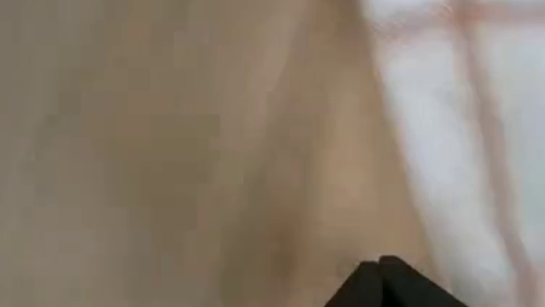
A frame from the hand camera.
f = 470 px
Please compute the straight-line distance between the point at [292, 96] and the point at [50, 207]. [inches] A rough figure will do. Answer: 2 in
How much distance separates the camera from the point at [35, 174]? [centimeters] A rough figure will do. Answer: 10 cm
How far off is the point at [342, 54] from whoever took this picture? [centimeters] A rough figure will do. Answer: 12 cm
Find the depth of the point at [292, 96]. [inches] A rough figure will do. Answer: 4 in
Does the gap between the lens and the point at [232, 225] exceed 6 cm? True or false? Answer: true
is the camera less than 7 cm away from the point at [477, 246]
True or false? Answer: false
